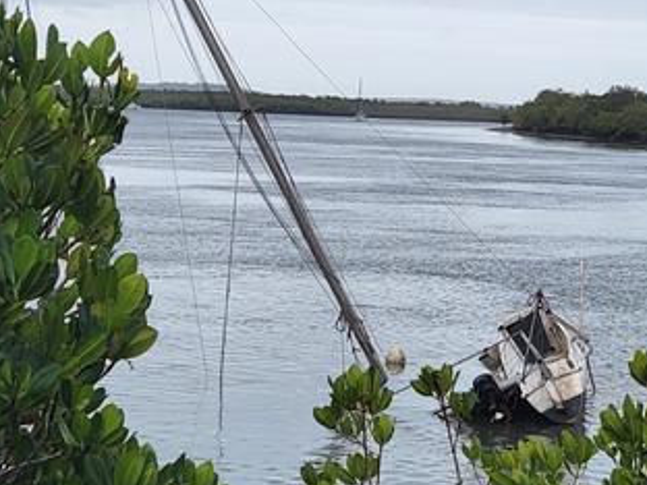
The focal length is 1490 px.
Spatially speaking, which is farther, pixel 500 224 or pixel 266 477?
pixel 500 224

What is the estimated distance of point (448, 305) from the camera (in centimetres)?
4765

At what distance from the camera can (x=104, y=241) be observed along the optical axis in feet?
14.0

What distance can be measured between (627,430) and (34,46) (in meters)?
2.58

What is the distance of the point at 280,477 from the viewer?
2715 centimetres

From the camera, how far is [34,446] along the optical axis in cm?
397

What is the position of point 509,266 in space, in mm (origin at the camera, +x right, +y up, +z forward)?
(7342, -946, 58739)

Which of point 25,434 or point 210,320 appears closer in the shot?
point 25,434

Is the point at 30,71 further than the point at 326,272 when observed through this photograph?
No

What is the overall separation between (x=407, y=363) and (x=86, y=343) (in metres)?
33.5

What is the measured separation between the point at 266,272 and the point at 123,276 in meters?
51.1

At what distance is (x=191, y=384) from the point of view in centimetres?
3510

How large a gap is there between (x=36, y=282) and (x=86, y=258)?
49 cm

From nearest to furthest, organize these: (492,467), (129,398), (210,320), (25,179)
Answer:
(25,179), (492,467), (129,398), (210,320)

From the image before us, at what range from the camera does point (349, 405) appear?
6030mm

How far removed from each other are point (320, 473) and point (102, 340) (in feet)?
8.02

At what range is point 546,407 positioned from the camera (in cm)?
3200

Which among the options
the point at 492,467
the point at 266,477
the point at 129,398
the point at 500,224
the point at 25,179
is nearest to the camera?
the point at 25,179

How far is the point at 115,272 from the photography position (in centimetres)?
391

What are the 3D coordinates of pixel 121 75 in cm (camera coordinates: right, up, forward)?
(-60, 50, 449)

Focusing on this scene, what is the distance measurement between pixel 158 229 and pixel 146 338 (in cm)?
6393

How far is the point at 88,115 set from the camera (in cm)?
439

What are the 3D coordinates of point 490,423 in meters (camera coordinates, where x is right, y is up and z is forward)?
(3.74, -4.06, 33.32)
